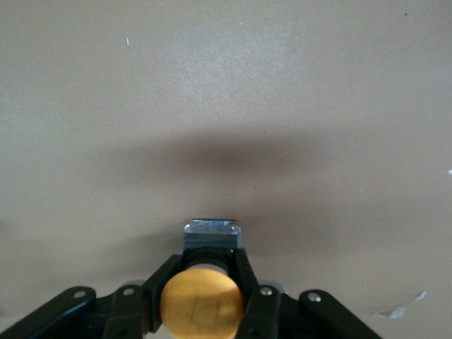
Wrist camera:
From where the picture was taken, the spot at column 81, row 283 is about 20.8 centimetres away.
The spot at column 171, row 12 sits deeper in the scene than the yellow cap at pixel column 203, row 304, by 4.8 centimetres.
The straight-line distance between the spot at column 232, row 176 and the yellow cap at pixel column 203, row 304 is 8.9 centimetres.
Looking through the camera, the spot at column 224, row 151 is about 18.4 centimetres away.
From the lens, the spot at column 286, row 51 is about 17.0 centimetres away.
Going straight from the spot at column 224, row 151 to the spot at column 353, row 108 covers 8.9 centimetres.
